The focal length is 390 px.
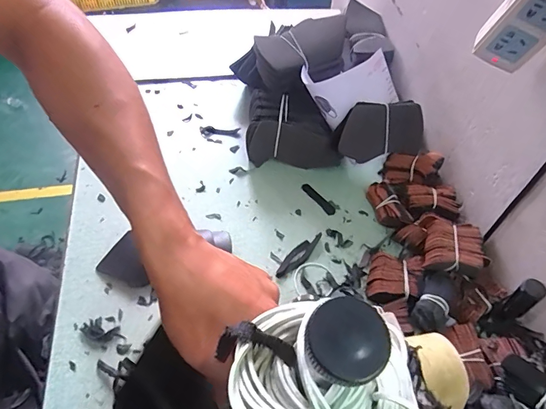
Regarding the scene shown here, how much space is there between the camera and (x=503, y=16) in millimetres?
361

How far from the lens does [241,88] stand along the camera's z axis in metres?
0.716

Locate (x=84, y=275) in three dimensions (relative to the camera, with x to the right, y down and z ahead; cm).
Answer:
(-23.6, 8.8, 48.6)

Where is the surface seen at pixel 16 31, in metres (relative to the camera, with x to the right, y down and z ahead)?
(-0.186, -0.126, 0.281)

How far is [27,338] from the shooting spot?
1.438 ft

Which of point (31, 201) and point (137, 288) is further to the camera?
point (31, 201)

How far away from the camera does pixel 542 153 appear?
41.5 cm

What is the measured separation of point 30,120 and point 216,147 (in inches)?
53.61

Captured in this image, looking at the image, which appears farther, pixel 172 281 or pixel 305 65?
pixel 305 65

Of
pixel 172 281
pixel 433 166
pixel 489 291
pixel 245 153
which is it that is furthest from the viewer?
pixel 245 153

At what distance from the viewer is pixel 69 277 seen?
482mm

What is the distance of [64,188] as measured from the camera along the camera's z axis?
1425 millimetres

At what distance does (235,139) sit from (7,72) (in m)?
1.575

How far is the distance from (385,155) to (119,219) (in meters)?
0.400

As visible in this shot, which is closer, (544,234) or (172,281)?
(172,281)

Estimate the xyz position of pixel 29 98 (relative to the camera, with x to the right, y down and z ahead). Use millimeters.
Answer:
(-1028, -446, 1640)

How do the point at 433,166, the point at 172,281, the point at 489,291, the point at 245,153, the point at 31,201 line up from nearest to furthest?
the point at 172,281, the point at 489,291, the point at 433,166, the point at 245,153, the point at 31,201

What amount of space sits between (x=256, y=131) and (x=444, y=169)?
11.45 inches

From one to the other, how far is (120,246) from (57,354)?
139 mm

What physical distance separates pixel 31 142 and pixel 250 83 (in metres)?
1.272

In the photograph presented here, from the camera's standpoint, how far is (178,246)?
0.855ft

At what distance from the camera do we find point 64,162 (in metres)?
1.506

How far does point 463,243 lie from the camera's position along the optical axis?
0.491 meters
